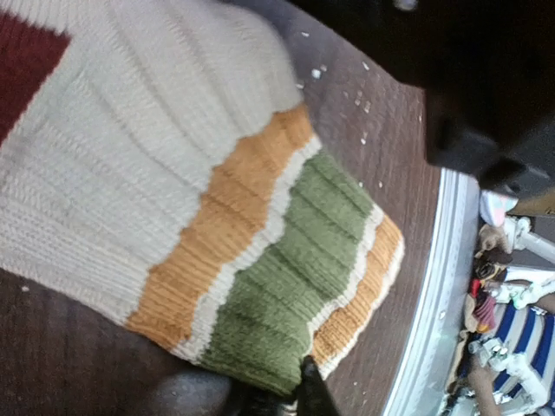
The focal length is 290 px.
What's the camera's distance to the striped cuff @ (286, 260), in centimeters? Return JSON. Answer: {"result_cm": 9}
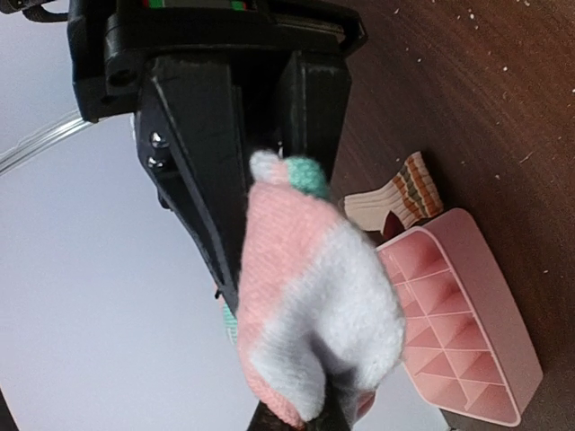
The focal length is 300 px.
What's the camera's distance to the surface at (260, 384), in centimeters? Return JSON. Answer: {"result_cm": 6}
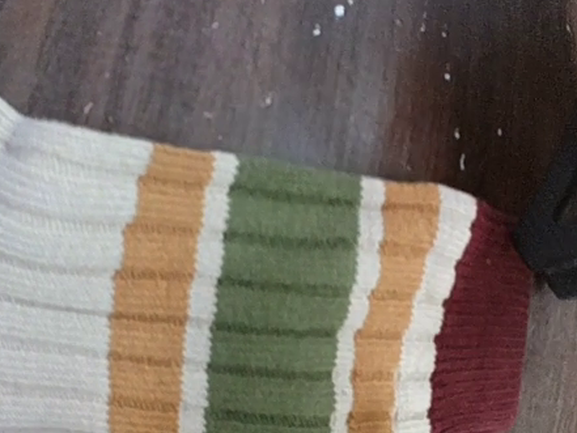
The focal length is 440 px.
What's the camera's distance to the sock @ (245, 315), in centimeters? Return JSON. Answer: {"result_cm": 10}
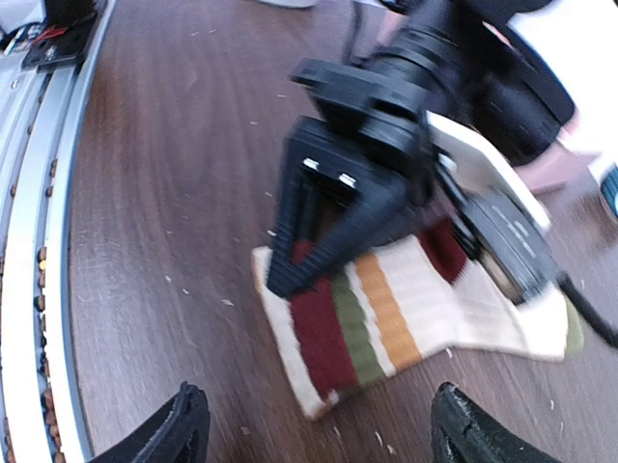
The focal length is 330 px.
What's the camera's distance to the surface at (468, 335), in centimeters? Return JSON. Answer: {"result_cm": 19}
